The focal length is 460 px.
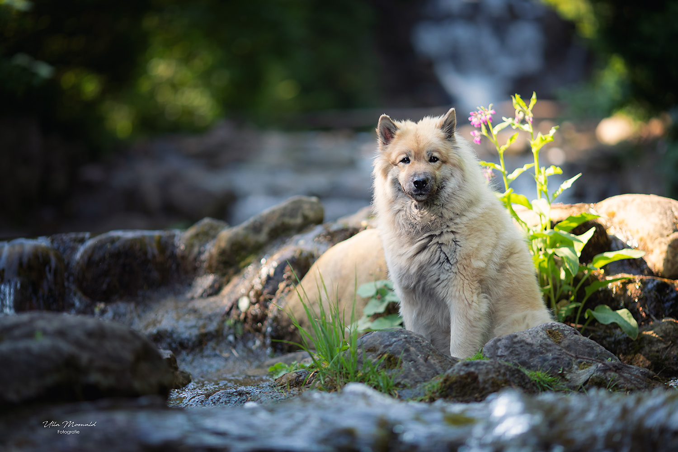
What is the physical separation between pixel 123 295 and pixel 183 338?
4.59ft

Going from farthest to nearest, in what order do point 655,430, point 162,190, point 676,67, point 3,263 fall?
1. point 162,190
2. point 676,67
3. point 3,263
4. point 655,430

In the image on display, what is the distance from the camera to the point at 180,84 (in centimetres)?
1917

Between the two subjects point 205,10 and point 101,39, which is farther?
point 205,10

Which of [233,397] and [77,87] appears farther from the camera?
[77,87]

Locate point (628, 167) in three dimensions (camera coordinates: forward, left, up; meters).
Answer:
(11.80, -7.42, 1.51)

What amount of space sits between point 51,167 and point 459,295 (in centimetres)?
1259

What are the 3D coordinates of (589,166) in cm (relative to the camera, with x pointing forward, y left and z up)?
(1255, -683, 162)

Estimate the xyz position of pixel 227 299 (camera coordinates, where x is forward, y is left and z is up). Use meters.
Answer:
(5.72, 1.39, -0.91)

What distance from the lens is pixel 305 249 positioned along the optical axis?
18.8 ft

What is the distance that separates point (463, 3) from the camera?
26.5 meters

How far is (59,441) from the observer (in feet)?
5.39

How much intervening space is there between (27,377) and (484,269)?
9.48ft

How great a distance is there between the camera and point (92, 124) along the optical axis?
1322 centimetres

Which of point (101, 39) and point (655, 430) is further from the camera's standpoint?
point (101, 39)

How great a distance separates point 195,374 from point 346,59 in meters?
23.1

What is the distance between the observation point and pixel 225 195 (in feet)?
42.4

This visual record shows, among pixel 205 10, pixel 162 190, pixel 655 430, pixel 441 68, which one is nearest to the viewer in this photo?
pixel 655 430

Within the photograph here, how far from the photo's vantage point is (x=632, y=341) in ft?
13.1

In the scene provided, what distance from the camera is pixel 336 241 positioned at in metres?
5.86

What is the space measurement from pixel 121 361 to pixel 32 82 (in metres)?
10.6

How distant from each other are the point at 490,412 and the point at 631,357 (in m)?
2.69

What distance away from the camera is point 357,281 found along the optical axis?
492cm
